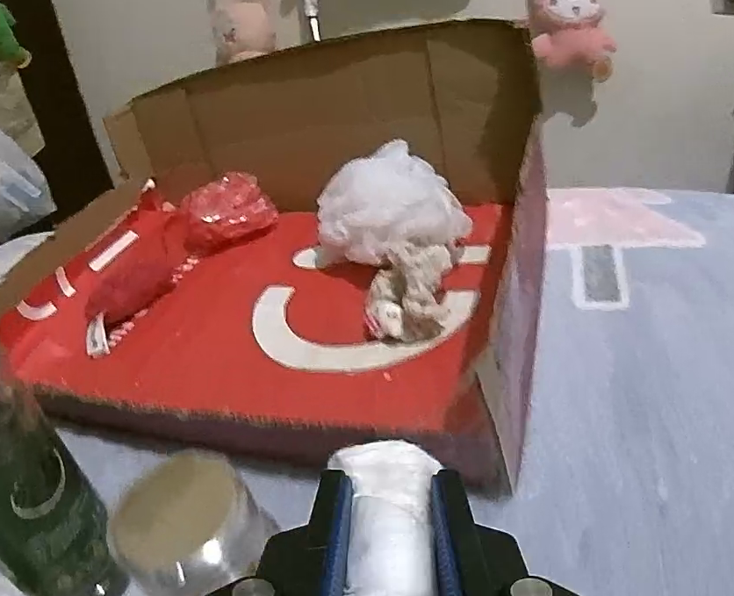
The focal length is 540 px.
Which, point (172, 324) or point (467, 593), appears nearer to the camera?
point (467, 593)

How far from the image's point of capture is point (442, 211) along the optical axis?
317mm

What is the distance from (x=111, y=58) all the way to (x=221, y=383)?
1.437m

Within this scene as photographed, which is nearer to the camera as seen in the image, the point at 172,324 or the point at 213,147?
the point at 172,324

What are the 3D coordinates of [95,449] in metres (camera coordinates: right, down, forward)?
(-0.148, 0.079, 0.259)

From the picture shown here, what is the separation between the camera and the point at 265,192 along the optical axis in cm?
44.7

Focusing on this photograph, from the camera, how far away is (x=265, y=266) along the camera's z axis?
385mm

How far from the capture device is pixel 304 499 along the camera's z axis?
20.7 cm

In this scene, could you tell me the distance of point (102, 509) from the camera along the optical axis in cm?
18.9

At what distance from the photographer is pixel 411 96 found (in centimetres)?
37.1

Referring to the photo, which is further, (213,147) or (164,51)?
(164,51)

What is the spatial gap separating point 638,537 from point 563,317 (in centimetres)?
13.5

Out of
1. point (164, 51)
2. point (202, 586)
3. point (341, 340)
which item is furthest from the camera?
point (164, 51)

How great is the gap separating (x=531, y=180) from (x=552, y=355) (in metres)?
0.085

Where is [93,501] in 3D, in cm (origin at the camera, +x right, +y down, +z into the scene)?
(-11.0, 7.8, 18.5)

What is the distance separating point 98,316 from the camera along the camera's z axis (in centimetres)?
35.1

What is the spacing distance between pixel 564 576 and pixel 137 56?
155.9 centimetres

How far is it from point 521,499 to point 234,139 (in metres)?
0.365

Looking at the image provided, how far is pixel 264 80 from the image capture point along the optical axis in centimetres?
40.1

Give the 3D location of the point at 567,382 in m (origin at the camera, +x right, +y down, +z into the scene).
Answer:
(0.092, 0.037, 0.233)

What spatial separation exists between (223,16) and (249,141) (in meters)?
0.989

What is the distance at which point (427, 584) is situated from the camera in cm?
9.5

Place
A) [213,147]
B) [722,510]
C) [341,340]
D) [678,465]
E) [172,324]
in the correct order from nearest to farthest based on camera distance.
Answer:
1. [722,510]
2. [678,465]
3. [341,340]
4. [172,324]
5. [213,147]
